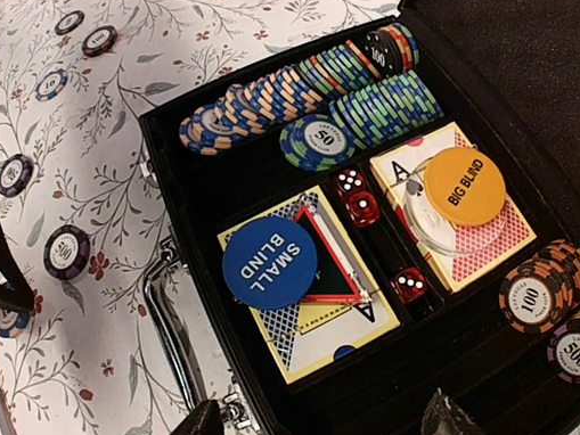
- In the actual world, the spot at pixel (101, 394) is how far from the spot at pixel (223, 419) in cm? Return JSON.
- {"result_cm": 8.3}
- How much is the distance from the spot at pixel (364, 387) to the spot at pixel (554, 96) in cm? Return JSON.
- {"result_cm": 20.1}
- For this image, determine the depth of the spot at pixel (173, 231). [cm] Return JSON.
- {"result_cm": 21.3}
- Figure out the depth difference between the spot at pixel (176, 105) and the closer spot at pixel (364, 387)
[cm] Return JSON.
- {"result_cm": 5.8}
